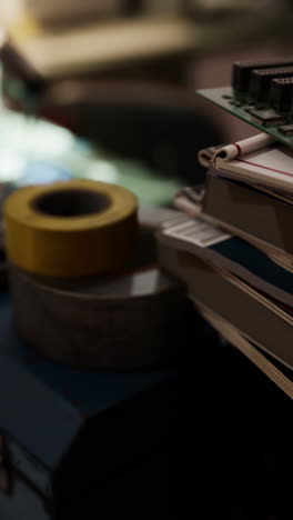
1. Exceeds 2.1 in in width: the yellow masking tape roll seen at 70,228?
yes
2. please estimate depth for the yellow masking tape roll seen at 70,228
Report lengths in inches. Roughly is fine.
35 in
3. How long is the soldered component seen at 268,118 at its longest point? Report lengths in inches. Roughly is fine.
1 in
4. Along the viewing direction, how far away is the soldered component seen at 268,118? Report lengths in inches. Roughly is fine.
30 in
